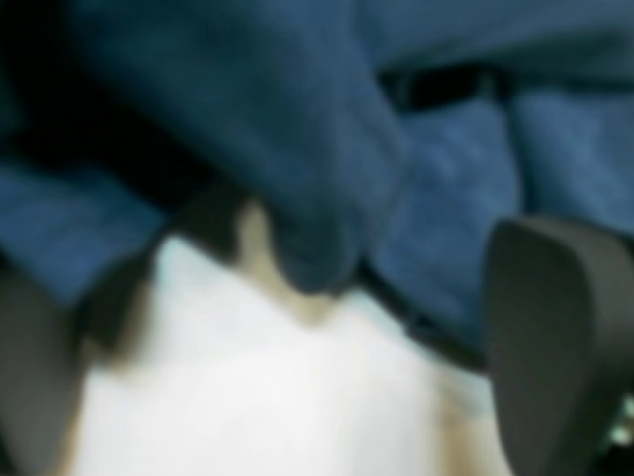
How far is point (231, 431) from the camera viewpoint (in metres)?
0.124

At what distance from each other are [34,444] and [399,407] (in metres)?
0.090

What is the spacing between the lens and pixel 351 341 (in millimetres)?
144

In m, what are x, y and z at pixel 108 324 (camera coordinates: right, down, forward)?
(-0.040, 0.017, 0.117)

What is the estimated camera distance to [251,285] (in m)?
0.134

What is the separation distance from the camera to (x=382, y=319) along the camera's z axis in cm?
15.0

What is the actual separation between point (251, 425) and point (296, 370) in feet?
0.052

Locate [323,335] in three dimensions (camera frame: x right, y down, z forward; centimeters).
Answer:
(0.1, 2.2, 14.0)

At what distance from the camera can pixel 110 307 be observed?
118 mm

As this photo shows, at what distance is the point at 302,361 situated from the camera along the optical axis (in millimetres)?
136

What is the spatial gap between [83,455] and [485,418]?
0.326ft

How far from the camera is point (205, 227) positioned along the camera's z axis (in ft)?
0.430

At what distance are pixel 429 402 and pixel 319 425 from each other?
0.032 metres

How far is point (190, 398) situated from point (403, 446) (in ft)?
0.177

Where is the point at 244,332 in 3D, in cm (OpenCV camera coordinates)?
(-1.5, 2.0, 13.1)

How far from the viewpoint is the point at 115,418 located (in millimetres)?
113

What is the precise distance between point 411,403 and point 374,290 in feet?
0.095

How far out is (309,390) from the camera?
0.135 m
